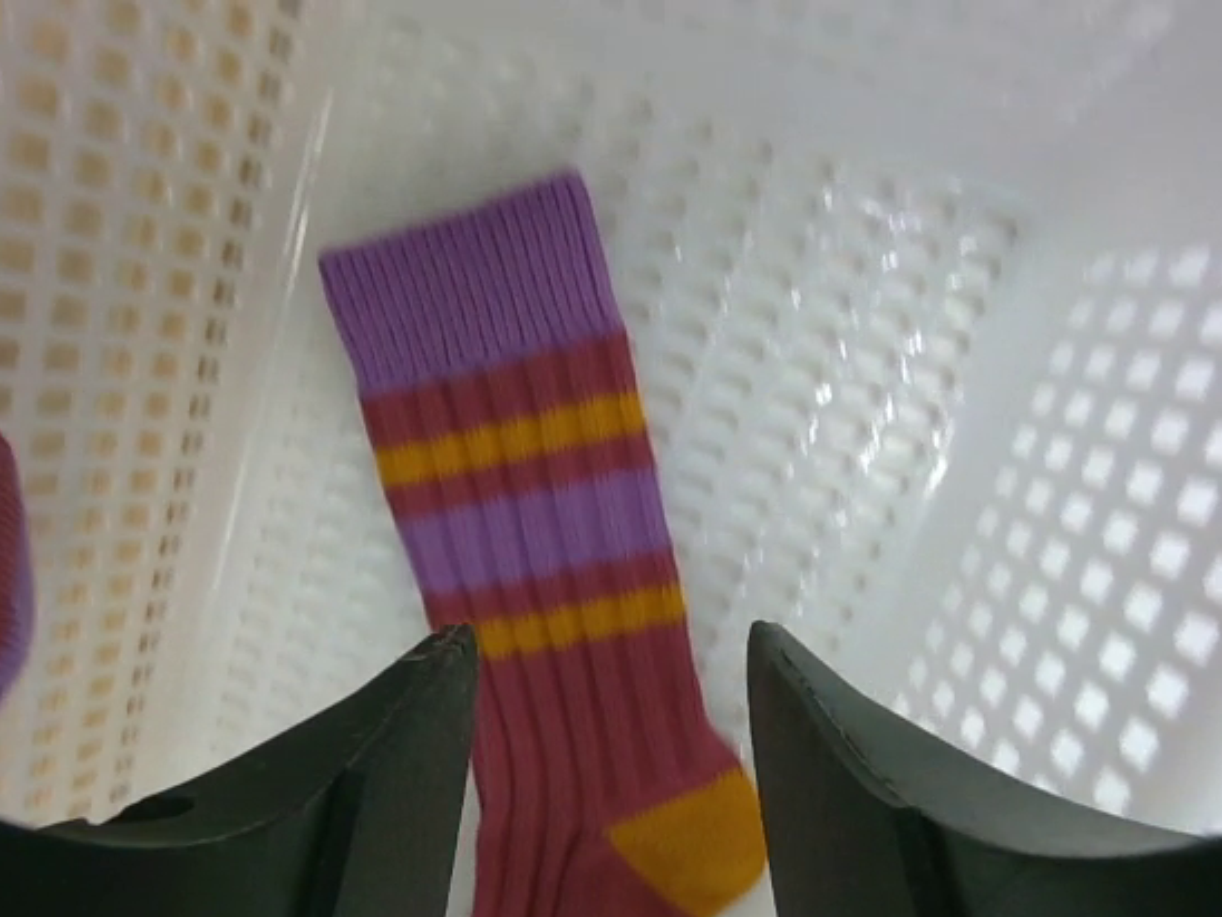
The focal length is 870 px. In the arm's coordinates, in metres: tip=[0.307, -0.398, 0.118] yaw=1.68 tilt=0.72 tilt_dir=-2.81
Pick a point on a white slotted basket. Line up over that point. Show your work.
White slotted basket: pixel (1038, 422)
Going straight down, the gripper lands at: (673, 554)
Gap right in the picture ≈ 0.085 m
Gap up in the picture ≈ 0.036 m
Picture right, in the arm's axes = (cos(yaw), sin(yaw)) = (cos(1.68), sin(1.68)) = (-0.109, 0.994)
Picture up, in the arm's axes = (-sin(yaw), cos(yaw)) = (-0.994, -0.109)
Move = gap right × picture right + gap up × picture up = 0.085 × (-0.109, 0.994) + 0.036 × (-0.994, -0.109) = (-0.045, 0.081) m
Target = tip + move = (0.307, -0.398) + (-0.045, 0.081) = (0.262, -0.317) m
Length of the move = √((-0.045)² + 0.081²) = 0.093 m
Lined up before moving (within 0.02 m)? 0.093 ≥ 0.02, so no
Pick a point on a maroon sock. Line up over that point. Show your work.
Maroon sock: pixel (547, 739)
Going straight down, the gripper lands at: (673, 554)
Gap right in the picture ≈ -0.035 m
Gap up in the picture ≈ -0.053 m
Picture right, in the arm's axes = (cos(yaw), sin(yaw)) = (cos(1.68), sin(1.68)) = (-0.109, 0.994)
Picture up, in the arm's axes = (-sin(yaw), cos(yaw)) = (-0.994, -0.109)
Move = gap right × picture right + gap up × picture up = -0.035 × (-0.109, 0.994) + (-0.053) × (-0.994, -0.109) = (0.056, -0.029) m
Target = tip + move = (0.307, -0.398) + (0.056, -0.029) = (0.363, -0.427) m
Length of the move = √(0.056² + (-0.029)²) = 0.063 m
Lined up before moving (within 0.02 m)? 0.063 ≥ 0.02, so no
